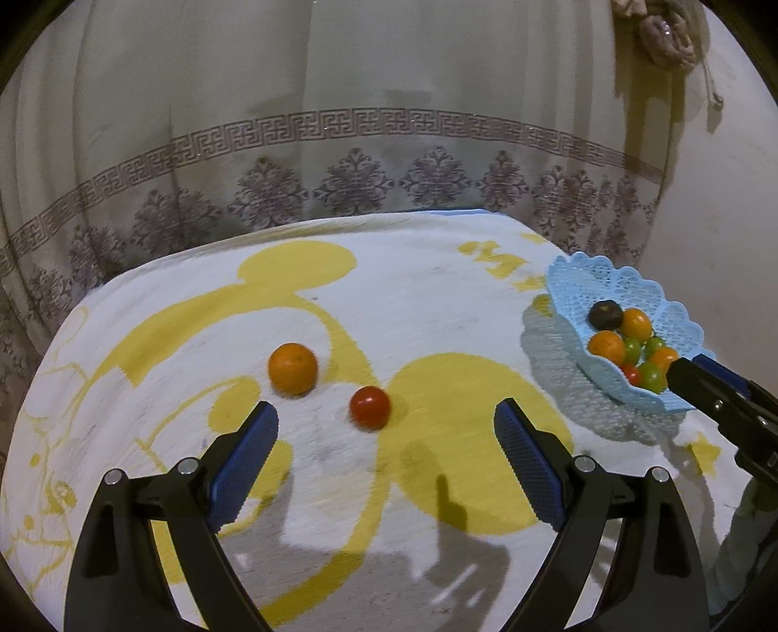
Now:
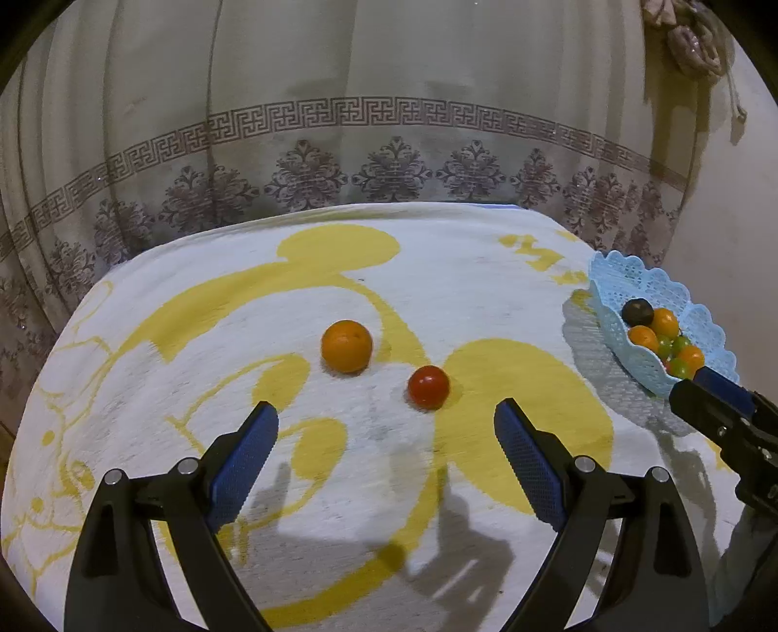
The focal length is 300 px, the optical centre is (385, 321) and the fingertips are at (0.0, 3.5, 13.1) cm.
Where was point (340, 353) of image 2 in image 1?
[285, 376]
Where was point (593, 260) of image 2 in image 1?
[554, 264]
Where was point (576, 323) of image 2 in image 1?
[537, 331]
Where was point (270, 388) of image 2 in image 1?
[224, 410]
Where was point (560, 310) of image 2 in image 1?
[519, 319]
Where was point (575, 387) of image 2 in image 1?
[532, 400]
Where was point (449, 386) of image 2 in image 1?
[390, 406]
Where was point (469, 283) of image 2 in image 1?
[424, 296]
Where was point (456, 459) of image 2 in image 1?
[399, 479]
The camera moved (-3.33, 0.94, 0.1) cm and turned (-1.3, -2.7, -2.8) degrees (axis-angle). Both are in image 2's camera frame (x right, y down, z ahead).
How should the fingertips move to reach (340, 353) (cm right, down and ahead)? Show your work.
Same point in image 1: (285, 376)
Lens distortion: too large to triangulate
Depth: about 21.1 cm
Right of the camera = (x - centre x) * depth / focal length = (340 - 385) * 21.1 / 300 = -3.2 cm
Down from the camera = (y - centre y) * depth / focal length = (353 - 321) * 21.1 / 300 = 2.3 cm
From the fingertips = (right, down, depth) - fingertips = (-3.2, 2.3, 21.1) - (0.0, 3.5, 13.1) = (-3.2, -1.2, 8.0) cm
If I closed now, would that point be between the fingertips? no
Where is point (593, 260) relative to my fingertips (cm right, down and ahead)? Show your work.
Same point in image 1: (554, 264)
Lens distortion: too large to triangulate
Depth: about 25.0 cm
Right of the camera: about 21.5 cm
Down from the camera: about -6.3 cm
From the fingertips = (right, down, depth) - fingertips = (21.5, -6.3, 25.0) - (0.0, 3.5, 13.1) = (21.5, -9.8, 11.9) cm
If I closed now, would that point be between the fingertips? no
